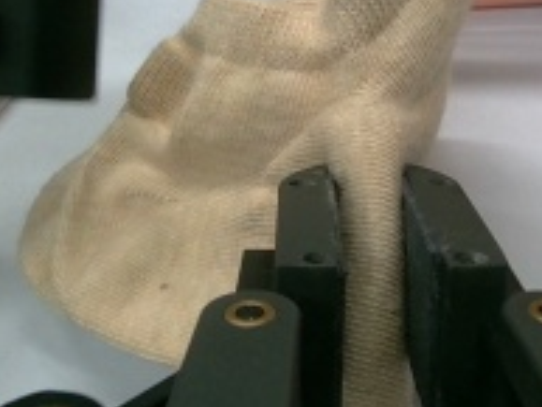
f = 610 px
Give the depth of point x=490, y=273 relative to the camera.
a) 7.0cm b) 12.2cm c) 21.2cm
a)
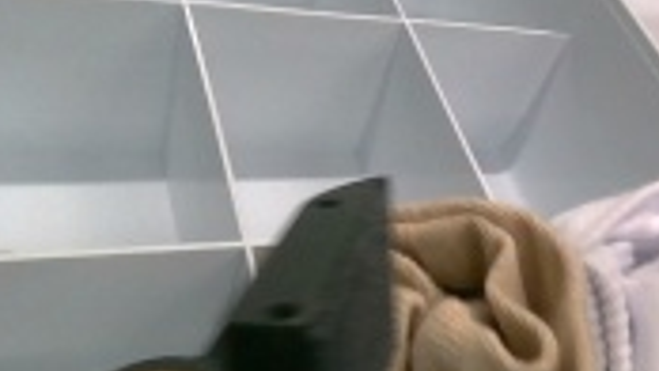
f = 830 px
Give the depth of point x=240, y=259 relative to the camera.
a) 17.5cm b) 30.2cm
a)
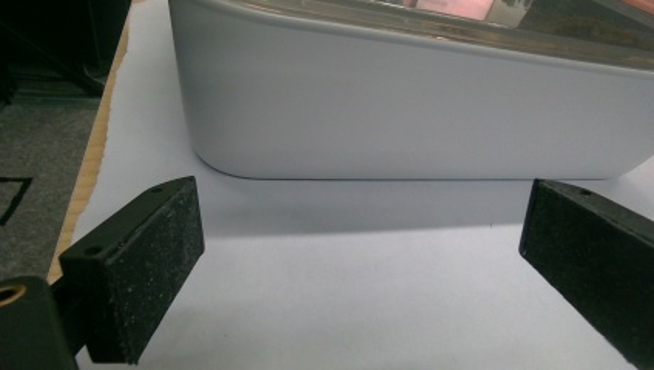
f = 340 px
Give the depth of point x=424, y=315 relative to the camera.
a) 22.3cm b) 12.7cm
b)
